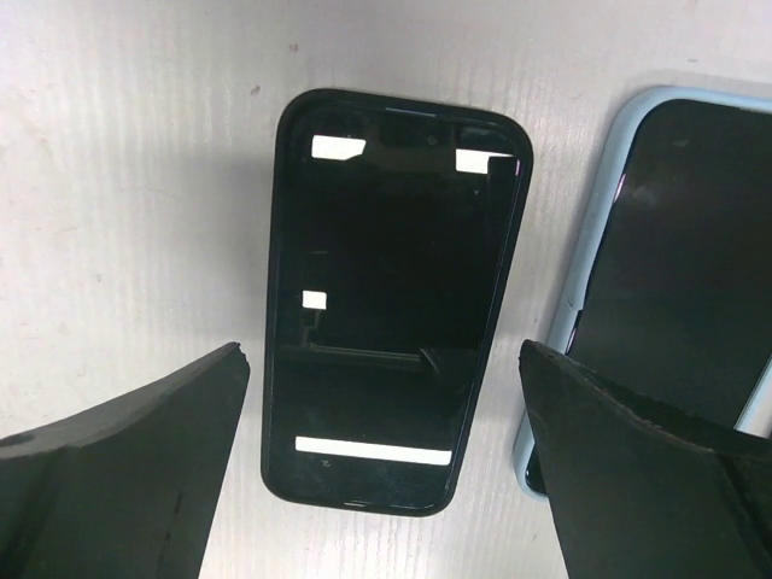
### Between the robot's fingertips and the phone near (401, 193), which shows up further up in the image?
the phone near (401, 193)

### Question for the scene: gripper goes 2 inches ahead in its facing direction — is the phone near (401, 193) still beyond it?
no

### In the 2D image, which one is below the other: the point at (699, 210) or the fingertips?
the fingertips

